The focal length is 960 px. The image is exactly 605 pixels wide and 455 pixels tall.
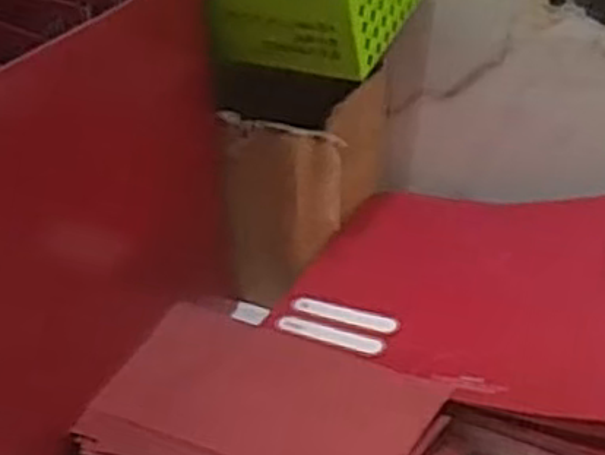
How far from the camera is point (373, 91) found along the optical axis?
2.049 feet

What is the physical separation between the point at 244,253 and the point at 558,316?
0.683 feet

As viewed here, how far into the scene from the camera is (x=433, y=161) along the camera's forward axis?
2.205ft

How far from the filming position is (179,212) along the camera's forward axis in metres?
0.679

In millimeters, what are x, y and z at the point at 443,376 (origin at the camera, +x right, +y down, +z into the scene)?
(74, 78, 511)

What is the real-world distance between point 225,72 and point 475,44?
161 mm

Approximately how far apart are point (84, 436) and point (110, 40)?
0.238 m

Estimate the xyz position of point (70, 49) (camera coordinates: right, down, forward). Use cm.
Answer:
(-13.6, -10.4, 55.6)

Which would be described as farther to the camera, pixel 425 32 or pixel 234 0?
pixel 425 32

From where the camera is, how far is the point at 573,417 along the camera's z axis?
46.7 cm

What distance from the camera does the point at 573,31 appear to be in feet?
1.907

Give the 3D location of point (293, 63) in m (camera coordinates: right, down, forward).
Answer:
(-0.006, -0.096, 0.561)

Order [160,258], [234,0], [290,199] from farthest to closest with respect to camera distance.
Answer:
[160,258]
[290,199]
[234,0]

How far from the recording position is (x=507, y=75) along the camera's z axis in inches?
24.20

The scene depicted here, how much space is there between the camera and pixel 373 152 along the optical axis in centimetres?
65.1

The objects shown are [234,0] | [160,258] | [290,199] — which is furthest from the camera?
[160,258]

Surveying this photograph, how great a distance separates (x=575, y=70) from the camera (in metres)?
0.593

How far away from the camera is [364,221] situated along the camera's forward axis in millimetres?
644

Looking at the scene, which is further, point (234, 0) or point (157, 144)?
point (157, 144)

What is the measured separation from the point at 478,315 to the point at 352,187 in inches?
5.49

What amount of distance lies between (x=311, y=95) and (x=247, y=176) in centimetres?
6.3

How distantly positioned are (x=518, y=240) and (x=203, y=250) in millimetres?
239
